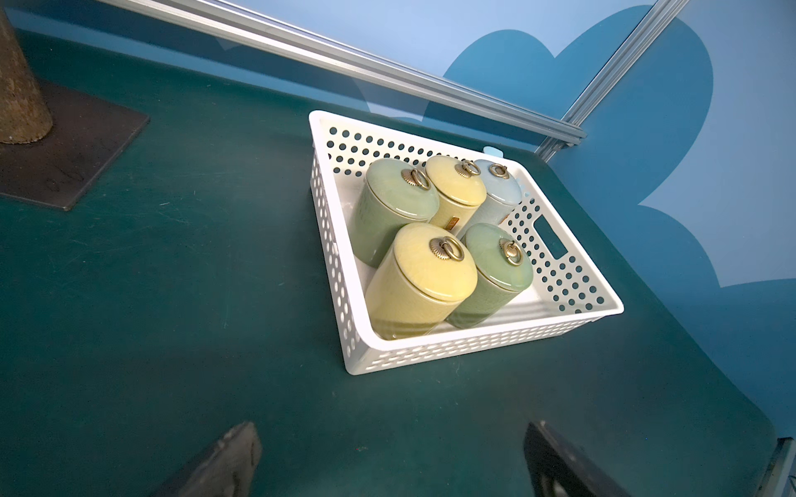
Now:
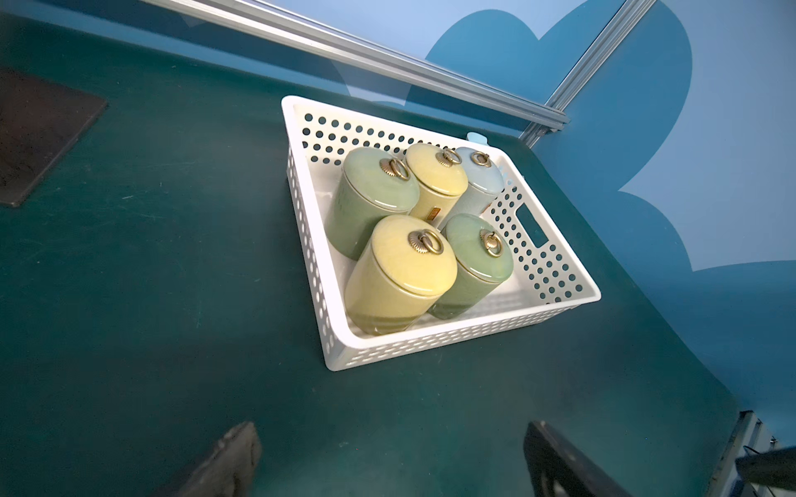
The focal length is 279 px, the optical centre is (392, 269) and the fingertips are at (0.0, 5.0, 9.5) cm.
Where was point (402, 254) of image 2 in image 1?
[423, 260]
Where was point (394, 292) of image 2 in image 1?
[414, 297]
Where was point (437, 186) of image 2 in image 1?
[456, 196]
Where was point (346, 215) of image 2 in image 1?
[367, 224]
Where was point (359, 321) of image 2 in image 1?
[378, 326]
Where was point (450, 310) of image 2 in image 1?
[468, 319]
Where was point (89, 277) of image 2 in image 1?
[128, 277]
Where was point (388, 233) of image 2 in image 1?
[409, 239]
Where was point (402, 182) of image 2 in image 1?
[423, 191]
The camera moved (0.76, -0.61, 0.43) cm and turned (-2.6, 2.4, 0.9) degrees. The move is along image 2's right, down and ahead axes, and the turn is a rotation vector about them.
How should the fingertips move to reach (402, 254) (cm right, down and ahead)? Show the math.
In image 1: (423, 260)
Lens distortion: small
With the camera's turn undone = (423, 260) rotated by (2.6, -2.4, -0.9) degrees = (411, 247)
Shift in x = 411 - 402 = 9 px, too small to triangulate
Depth ~ 21.2 cm
Right of the camera ~ 0.7 cm
Down from the camera ~ -1.0 cm
From the fingertips = (right, down, depth) - fingertips = (0.7, -1.0, 21.2) - (0.0, 5.0, 9.5) = (0.7, -6.0, 11.7) cm
Would the fingertips close on that exact spot? no
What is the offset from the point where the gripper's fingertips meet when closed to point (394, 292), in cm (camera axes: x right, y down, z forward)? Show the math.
In image 1: (414, 297)
Lens distortion: small
With the camera's turn undone = (414, 297) rotated by (2.6, -2.4, -0.9) degrees = (403, 284)
Shift in x = 403 - 394 = 9 px, too small to triangulate
Depth ~ 21.4 cm
Right of the camera = (x - centre x) * depth / focal length = (394 - 392) * 21.4 / 279 = 0.2 cm
Down from the camera = (y - centre y) * depth / focal length = (292 - 269) * 21.4 / 279 = 1.8 cm
From the fingertips = (right, down, depth) - fingertips = (0.2, 1.8, 21.4) - (0.0, 5.0, 9.5) = (0.2, -3.2, 11.9) cm
Would the fingertips close on that exact spot? no
